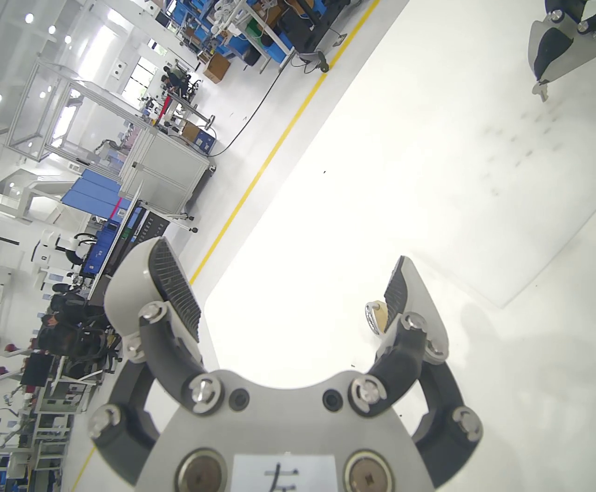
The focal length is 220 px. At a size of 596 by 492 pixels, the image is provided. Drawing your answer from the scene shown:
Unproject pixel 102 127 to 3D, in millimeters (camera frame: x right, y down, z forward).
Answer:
(-2298, -1455, 2566)

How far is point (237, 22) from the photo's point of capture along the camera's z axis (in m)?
2.729

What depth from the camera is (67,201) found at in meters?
5.010

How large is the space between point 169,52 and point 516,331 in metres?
8.182

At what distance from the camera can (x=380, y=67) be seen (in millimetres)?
395

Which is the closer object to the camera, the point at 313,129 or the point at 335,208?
the point at 335,208

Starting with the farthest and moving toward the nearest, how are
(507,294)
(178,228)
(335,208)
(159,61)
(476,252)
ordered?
1. (159,61)
2. (178,228)
3. (335,208)
4. (476,252)
5. (507,294)

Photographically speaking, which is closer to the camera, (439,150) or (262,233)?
(439,150)

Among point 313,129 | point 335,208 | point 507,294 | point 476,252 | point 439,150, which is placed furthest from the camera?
point 313,129

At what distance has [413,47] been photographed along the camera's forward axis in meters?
0.354

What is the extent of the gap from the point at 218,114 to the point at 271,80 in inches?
71.83

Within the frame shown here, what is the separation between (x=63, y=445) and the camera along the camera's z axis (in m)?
3.600

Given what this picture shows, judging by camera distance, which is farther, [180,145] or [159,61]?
[159,61]

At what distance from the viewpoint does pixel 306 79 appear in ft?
7.217

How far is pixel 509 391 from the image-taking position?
0.558 ft

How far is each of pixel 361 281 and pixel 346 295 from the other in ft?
0.092

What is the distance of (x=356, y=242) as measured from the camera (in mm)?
317

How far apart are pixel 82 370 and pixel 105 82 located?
628.5cm

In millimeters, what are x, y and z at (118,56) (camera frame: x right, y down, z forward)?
(-4143, -4596, 4903)

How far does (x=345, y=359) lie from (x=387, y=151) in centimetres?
29.9

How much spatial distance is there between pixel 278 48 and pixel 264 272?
341.8 cm

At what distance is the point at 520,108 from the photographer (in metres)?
0.222

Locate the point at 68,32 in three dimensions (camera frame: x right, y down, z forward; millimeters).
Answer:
(-4818, -4658, 4085)
